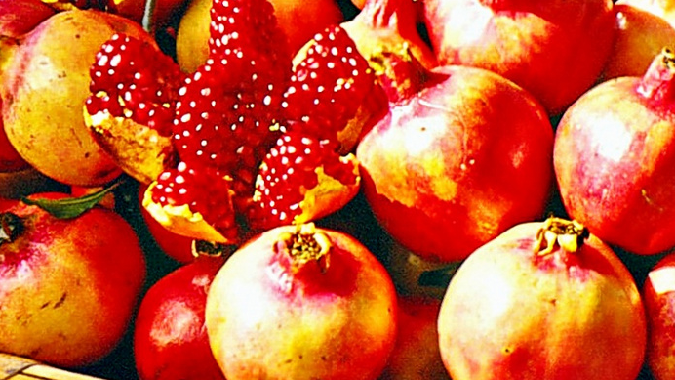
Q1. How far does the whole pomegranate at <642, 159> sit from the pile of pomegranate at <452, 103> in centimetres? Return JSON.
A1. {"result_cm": 7.7}

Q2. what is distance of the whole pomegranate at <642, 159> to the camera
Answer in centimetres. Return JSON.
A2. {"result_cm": 82.5}

